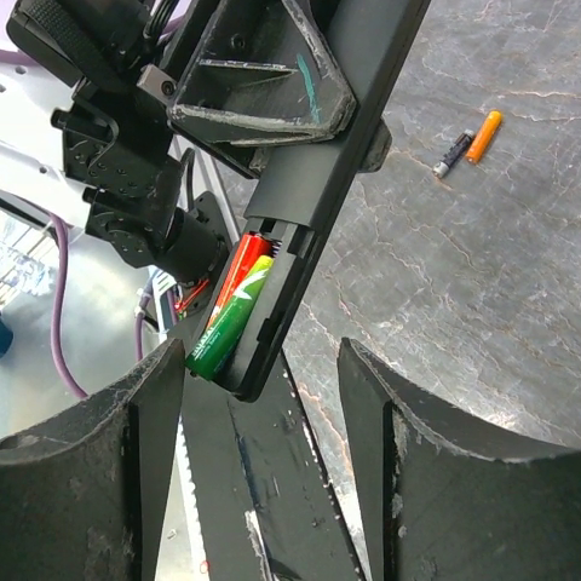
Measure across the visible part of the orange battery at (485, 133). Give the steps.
True size ≈ 4.5 cm
Opposite edges: (470, 161), (498, 112)
Size in the image = √((498 - 470)² + (161 - 112)²) = 56 px
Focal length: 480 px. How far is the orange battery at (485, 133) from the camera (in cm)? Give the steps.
Depth = focal length × true size / size in the image = 480 × 4.5 / 56 = 38.6 cm
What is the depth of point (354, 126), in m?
0.142
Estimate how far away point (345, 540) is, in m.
0.301
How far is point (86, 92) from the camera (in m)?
0.277
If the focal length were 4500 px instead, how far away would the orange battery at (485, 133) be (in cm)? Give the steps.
Depth = focal length × true size / size in the image = 4500 × 4.5 / 56 = 361.6 cm
